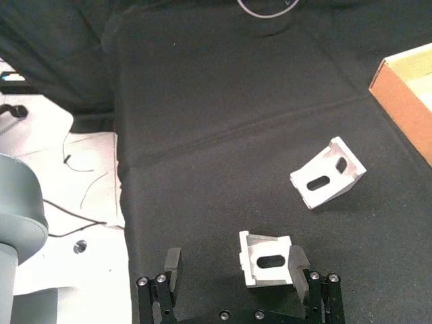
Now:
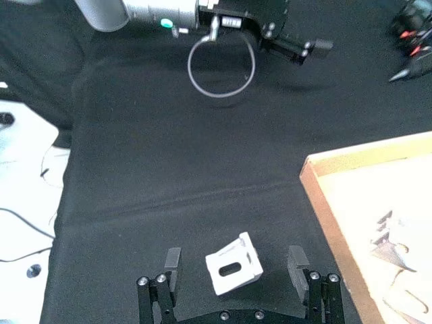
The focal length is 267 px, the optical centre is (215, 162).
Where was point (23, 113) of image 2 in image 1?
[36, 104]
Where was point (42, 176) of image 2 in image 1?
[65, 163]
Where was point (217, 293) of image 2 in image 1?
[311, 207]
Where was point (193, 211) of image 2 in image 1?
[263, 136]
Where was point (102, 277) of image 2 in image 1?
[183, 209]
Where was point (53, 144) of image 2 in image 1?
[70, 131]
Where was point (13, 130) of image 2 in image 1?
[28, 122]
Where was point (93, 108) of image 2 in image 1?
[131, 55]
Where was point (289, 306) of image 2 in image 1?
[387, 211]
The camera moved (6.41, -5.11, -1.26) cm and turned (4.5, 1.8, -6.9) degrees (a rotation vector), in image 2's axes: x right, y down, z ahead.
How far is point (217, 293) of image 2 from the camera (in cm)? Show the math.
Same point in image 1: (311, 207)
Lens distortion: small
Corrected for the turn = (311, 207) rotated by (-4.5, -1.8, 6.9) degrees = (296, 239)
Shift in x = 296 - 217 = 79 px
Pixels from centre = 296 - 215 = 81 px
Depth = (focal length * move right - pixels from centre * move ahead) / shift = (267 * 6.41 - 81 * (-1.26)) / 79 = (1711.47 - (-102.06)) / 79 = 1813.53 / 79 = 23.0 cm
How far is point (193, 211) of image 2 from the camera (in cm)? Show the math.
Same point in image 1: (263, 136)
Lens distortion: small
Corrected for the turn = (263, 136) rotated by (-4.5, -1.8, 6.9) degrees = (256, 162)
Shift in x = 256 - 193 = 63 px
Pixels from centre = 256 - 215 = 41 px
Depth = (focal length * move right - pixels from centre * move ahead) / shift = (267 * 6.41 - 41 * (-1.26)) / 63 = (1711.47 - (-51.66)) / 63 = 1763.13 / 63 = 28.0 cm
